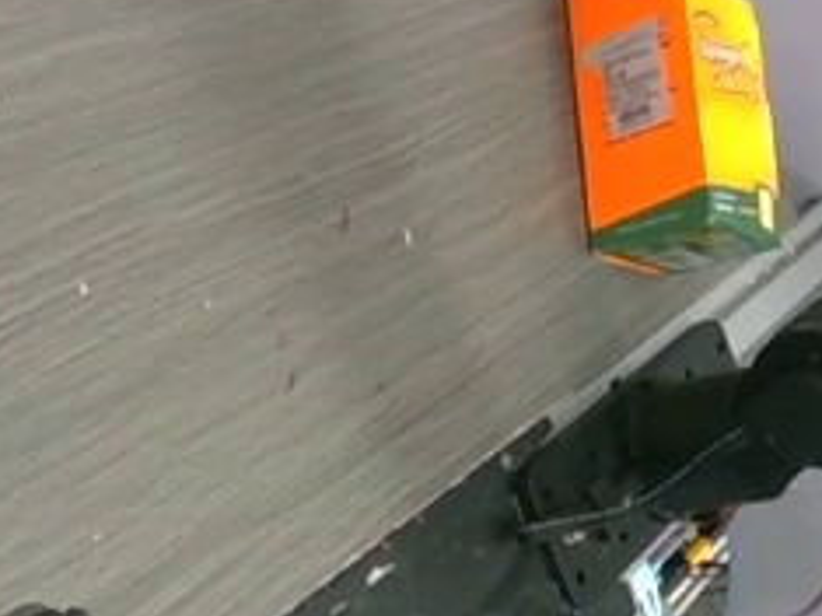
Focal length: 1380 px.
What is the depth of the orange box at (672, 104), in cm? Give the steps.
Physical size ≈ 8.9 cm
Endpoints: (580, 114), (764, 96)
Apparent size = √((764 − 580)² + (114 − 96)²) = 185 px
Depth = focal length × physical size / apparent size = 1380 × 8.9 / 185 = 66.4 cm
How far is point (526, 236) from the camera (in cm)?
61.7
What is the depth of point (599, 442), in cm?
62.0
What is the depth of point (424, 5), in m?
0.581
